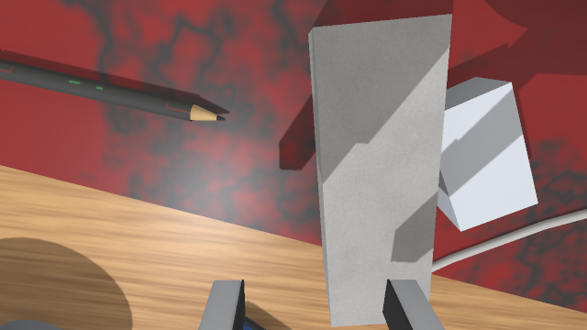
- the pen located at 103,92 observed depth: 117 mm
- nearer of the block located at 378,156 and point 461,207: the block located at 378,156
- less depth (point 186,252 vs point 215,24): point 215,24
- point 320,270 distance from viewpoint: 155 mm
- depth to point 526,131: 128 mm
